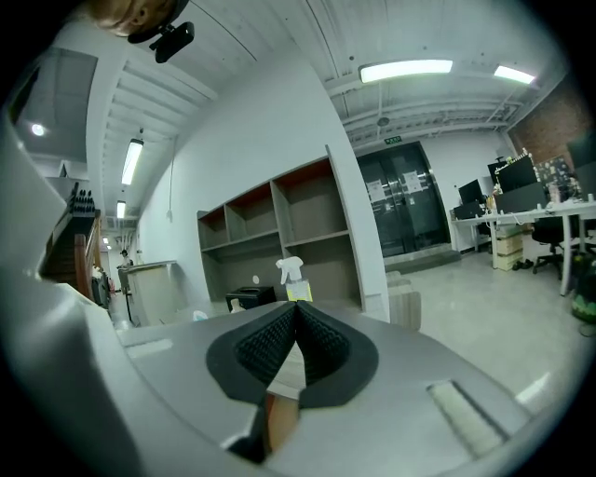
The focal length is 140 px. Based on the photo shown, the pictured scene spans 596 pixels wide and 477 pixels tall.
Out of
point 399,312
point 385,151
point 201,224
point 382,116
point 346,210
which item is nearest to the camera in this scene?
point 346,210

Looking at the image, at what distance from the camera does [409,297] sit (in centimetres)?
89.9

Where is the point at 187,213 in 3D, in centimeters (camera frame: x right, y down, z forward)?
(-103.8, -20.8, 111.0)

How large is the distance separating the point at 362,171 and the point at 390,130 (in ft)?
3.642

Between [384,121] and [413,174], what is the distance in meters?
1.540

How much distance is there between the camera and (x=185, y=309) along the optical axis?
655mm

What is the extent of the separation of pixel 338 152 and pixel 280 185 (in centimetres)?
30.1

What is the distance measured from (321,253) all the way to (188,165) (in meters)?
1.576

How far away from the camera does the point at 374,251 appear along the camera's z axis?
51.4cm

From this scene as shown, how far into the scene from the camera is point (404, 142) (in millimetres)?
2422

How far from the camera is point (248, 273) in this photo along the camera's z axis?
2.570 feet

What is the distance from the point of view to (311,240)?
49.3 cm

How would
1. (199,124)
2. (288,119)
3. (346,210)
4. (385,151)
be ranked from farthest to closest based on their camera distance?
(385,151) > (199,124) > (288,119) > (346,210)

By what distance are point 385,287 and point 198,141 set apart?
188.0 centimetres

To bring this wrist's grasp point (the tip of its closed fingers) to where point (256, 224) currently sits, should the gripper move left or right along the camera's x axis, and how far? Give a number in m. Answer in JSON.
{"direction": "left", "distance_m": 0.222}

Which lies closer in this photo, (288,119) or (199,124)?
(288,119)

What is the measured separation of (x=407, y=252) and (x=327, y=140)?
3.006m

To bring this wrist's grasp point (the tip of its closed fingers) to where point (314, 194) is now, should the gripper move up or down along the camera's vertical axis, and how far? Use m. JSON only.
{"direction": "up", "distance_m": 0.239}

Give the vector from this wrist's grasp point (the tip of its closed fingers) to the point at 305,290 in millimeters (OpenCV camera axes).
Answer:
(26, 93, 259)

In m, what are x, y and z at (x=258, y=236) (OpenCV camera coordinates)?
(-0.173, 0.000, 0.591)

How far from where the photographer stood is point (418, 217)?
7.998ft

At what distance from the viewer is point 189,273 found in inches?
44.11

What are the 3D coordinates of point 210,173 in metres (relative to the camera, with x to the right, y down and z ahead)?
(-0.689, -0.490, 0.949)

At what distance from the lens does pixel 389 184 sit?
8.780ft

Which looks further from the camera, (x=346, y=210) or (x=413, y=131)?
(x=413, y=131)

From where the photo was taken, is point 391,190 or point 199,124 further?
point 391,190

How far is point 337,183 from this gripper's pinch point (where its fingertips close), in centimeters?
43.1
